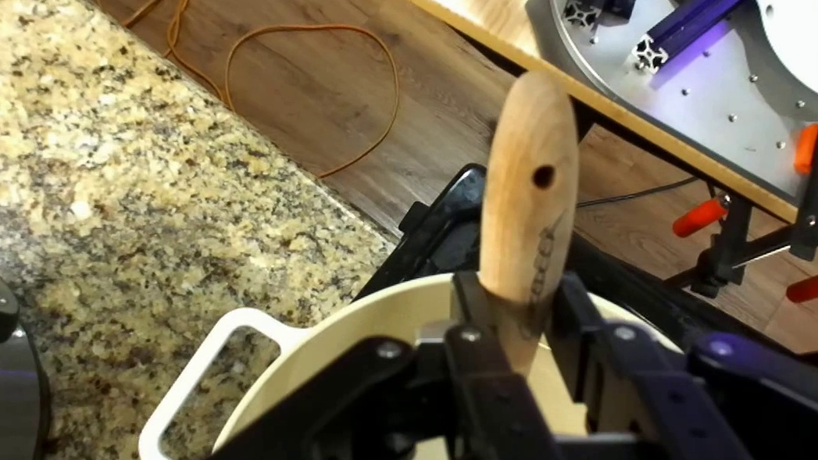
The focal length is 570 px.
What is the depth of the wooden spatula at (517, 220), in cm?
14.2
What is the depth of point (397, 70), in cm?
143.9
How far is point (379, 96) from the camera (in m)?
1.42
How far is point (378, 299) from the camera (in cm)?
25.0
